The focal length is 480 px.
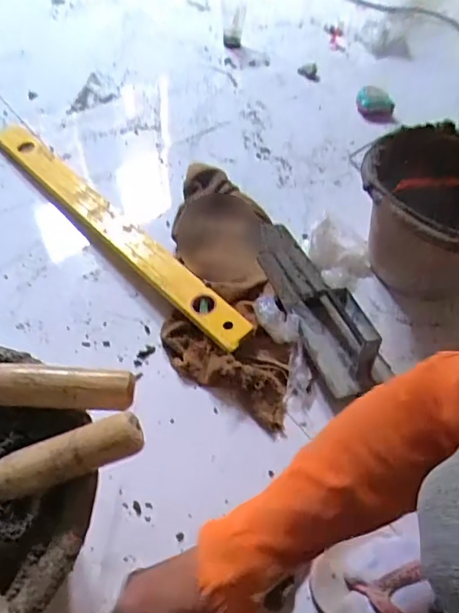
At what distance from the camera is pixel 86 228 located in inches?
29.69

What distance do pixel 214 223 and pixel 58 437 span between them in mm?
448

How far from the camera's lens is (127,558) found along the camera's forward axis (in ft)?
1.632

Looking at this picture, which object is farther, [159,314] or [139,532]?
[159,314]

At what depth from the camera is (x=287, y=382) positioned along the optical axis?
2.037ft

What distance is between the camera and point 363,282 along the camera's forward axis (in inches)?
29.08

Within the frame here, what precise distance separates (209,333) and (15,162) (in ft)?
1.696

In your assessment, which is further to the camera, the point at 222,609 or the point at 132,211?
the point at 132,211

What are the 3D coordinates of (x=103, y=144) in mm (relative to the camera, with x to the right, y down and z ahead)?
(-246, -317, 942)

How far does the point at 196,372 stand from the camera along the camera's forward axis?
622 mm

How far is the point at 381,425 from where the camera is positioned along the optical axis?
14.30 inches

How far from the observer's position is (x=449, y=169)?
0.776m

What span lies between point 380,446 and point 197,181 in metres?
0.570

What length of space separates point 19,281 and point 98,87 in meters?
0.558

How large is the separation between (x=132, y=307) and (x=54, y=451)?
13.64 inches

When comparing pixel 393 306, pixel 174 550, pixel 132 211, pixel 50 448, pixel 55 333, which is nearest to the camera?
pixel 50 448

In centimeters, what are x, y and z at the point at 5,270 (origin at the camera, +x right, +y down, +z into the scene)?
(-33.4, -5.4, 71.4)

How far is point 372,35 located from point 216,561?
1373mm

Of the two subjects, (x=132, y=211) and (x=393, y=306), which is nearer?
(x=393, y=306)

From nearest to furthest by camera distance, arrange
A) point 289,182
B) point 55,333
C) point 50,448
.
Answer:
point 50,448 → point 55,333 → point 289,182

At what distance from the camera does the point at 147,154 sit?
0.922 metres

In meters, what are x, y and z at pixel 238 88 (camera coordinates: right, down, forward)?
(0.023, -0.530, 1.166)

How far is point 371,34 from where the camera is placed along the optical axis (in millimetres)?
1292
